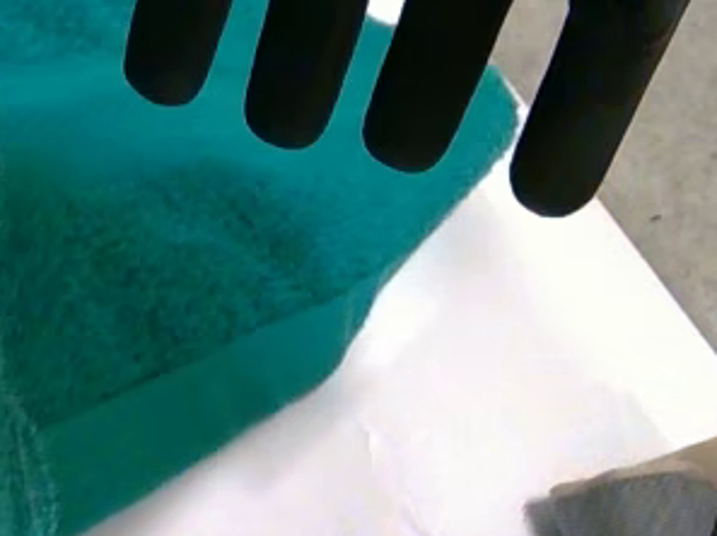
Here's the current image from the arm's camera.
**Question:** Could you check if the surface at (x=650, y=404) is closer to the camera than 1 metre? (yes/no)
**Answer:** yes

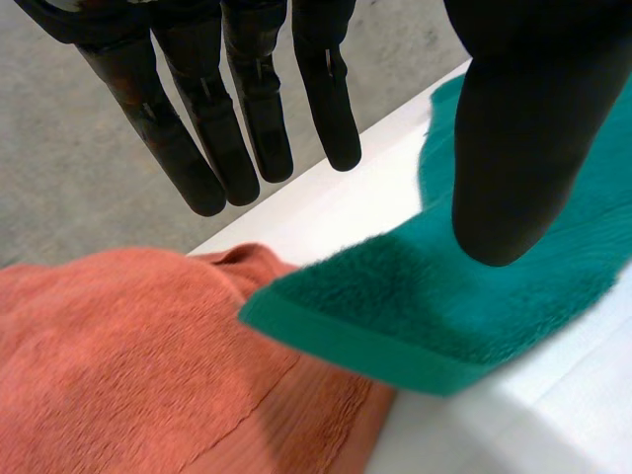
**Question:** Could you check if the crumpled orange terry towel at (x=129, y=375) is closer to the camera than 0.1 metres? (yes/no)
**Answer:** no

